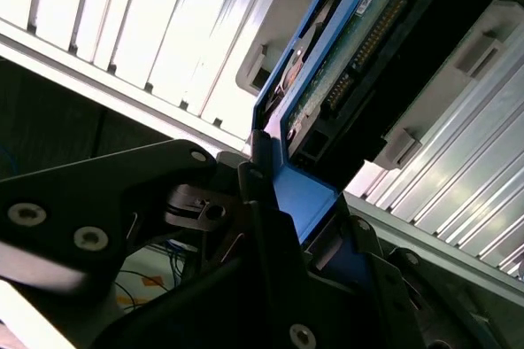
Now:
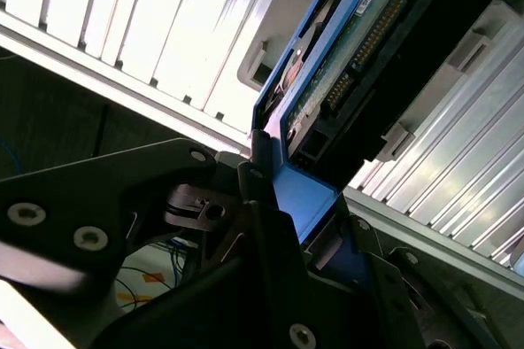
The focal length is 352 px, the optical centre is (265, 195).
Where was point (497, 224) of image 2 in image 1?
[506, 233]
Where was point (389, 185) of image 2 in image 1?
[394, 194]
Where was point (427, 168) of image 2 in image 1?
[434, 176]
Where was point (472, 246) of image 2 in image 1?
[479, 256]
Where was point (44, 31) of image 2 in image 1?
[33, 34]
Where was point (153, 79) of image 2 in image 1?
[148, 84]
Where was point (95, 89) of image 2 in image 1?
[87, 95]
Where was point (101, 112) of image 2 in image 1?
[98, 117]
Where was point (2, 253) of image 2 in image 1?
on the gripper
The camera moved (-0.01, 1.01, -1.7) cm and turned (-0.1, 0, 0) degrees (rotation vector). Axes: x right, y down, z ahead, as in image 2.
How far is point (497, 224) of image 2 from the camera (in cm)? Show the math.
Match in image 1: (506, 233)
Lens distortion: small
Without the rotation = (506, 233) rotated by (0.1, 0, 0) degrees = (506, 232)
Disparity in x = 506 - 497 = 9 px, too small to triangulate
Estimated depth ~ 47.7 cm
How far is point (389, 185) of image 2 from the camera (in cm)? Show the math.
Match in image 1: (394, 194)
Lens distortion: small
Without the rotation = (394, 194) rotated by (0.1, 0, 0) degrees = (394, 193)
Disparity in y = 193 - 185 = 8 px, too small to triangulate
Estimated depth ~ 44.7 cm
